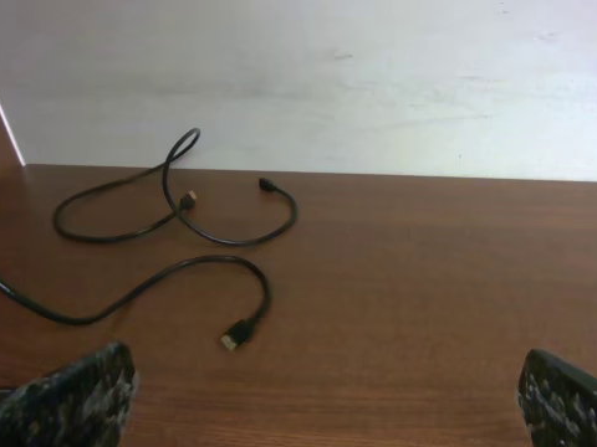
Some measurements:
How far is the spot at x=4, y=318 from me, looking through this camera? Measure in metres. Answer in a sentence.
The camera sees the spot at x=4, y=318 at a depth of 0.374 metres.
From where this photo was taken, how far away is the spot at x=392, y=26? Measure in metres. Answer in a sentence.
The spot at x=392, y=26 appears at a camera distance of 0.516 metres.
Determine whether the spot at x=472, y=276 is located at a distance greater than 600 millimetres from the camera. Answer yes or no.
no
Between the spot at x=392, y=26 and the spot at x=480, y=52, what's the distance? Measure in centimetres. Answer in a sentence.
The distance separating the spot at x=392, y=26 and the spot at x=480, y=52 is roughly 12.2 centimetres.
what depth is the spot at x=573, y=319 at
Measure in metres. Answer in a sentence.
The spot at x=573, y=319 sits 0.332 metres from the camera.
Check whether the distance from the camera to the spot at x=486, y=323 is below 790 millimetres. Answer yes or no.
yes
